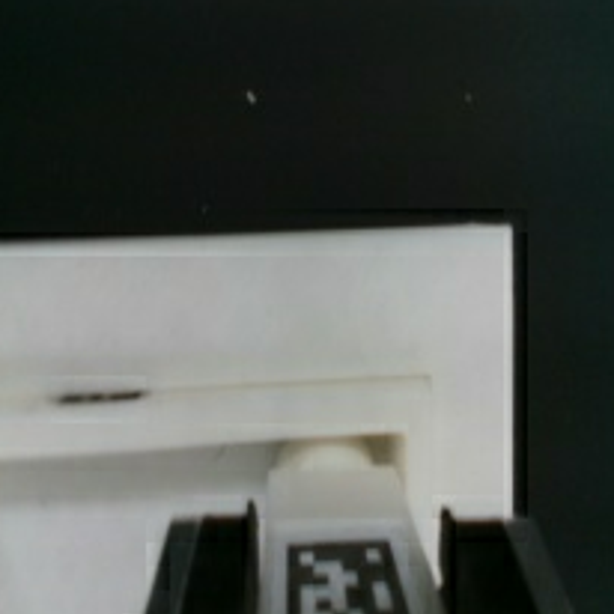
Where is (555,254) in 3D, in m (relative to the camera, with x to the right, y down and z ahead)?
(0.074, -0.009, 0.139)

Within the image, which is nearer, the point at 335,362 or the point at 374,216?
the point at 335,362

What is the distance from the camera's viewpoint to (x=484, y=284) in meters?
0.11

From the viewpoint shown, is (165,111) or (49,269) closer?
(49,269)

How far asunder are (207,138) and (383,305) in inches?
2.36

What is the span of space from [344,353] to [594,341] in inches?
3.27

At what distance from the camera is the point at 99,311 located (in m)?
0.11

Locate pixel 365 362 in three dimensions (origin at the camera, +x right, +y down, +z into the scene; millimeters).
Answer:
(14, 7, 113)

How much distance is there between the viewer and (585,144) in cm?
13.8

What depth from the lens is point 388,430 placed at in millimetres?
114

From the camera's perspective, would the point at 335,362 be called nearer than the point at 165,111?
Yes

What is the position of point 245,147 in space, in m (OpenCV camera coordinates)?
(-0.018, -0.026, 0.137)

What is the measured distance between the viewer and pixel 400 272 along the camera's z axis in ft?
0.37

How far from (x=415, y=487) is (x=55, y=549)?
0.342 ft

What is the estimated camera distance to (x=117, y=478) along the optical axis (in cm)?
13.8

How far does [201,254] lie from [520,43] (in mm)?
97

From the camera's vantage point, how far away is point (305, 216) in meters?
0.14

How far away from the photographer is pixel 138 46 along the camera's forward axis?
13.5 centimetres

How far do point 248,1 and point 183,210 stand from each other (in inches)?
1.52

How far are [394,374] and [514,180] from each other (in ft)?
0.18

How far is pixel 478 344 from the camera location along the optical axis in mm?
113
